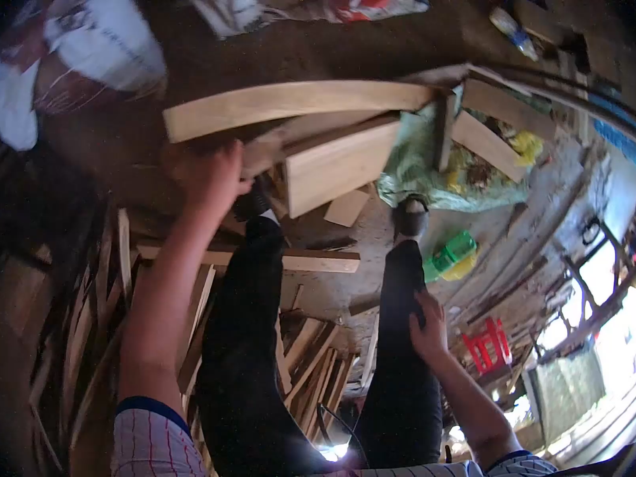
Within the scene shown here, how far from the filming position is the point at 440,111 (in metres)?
0.464

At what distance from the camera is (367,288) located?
1.111m

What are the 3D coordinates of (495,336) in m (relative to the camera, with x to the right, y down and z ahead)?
(1.570, 0.859, 1.615)

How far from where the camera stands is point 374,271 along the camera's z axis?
3.345 feet

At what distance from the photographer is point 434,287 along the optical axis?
118.2 cm

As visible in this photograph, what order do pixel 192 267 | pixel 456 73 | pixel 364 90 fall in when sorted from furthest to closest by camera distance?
pixel 456 73 → pixel 364 90 → pixel 192 267

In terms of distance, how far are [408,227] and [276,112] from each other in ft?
1.948

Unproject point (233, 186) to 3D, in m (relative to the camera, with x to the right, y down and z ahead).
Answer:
(-0.125, -0.078, 0.342)

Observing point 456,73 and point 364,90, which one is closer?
point 364,90

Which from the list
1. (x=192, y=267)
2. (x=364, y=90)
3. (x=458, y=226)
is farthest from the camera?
(x=458, y=226)

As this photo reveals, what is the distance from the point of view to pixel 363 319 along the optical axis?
132.1 centimetres

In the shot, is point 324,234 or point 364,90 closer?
point 364,90

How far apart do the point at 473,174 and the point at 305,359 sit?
3.730ft

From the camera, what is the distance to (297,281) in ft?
3.284

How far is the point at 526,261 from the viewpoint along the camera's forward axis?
1.104m

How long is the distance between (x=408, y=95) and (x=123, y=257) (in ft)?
3.205

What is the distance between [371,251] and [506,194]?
1.945ft

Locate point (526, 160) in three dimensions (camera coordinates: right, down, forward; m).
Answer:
(0.755, -0.285, 0.614)

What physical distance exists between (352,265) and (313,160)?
0.484 metres

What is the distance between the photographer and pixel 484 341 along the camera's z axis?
177.1cm

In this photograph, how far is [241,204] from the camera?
0.634m

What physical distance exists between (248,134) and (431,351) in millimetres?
529

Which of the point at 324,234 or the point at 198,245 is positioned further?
the point at 324,234
